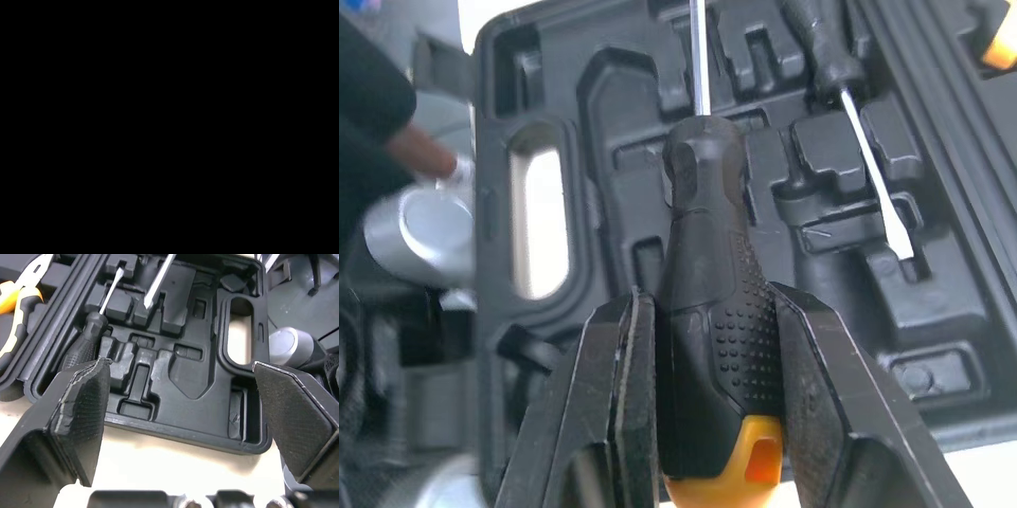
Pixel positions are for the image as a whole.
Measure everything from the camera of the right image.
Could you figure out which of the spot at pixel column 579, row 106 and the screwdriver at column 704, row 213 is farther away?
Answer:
spot at pixel column 579, row 106
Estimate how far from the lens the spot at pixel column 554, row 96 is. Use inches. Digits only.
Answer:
7.7
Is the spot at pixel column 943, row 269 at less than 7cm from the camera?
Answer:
No
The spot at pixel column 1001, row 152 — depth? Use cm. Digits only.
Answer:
14.0
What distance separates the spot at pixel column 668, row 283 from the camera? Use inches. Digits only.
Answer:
3.5
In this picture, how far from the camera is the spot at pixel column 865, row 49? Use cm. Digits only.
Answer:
17.1
